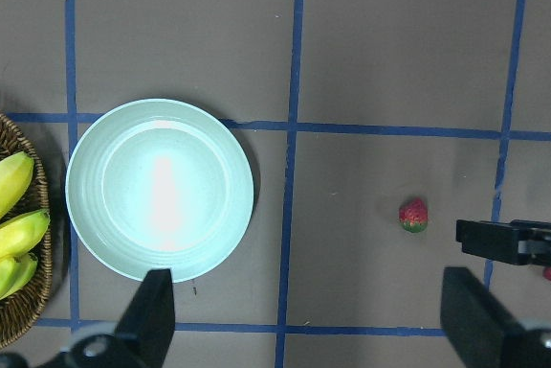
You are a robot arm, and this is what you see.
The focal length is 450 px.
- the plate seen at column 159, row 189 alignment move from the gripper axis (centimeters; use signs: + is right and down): -14, +5
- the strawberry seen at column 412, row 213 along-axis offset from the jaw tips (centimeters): 32
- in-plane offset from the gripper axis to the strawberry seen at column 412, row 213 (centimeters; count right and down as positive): +13, +8
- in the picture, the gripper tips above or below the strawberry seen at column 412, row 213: below
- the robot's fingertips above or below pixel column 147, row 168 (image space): below
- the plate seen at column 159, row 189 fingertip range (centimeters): 35
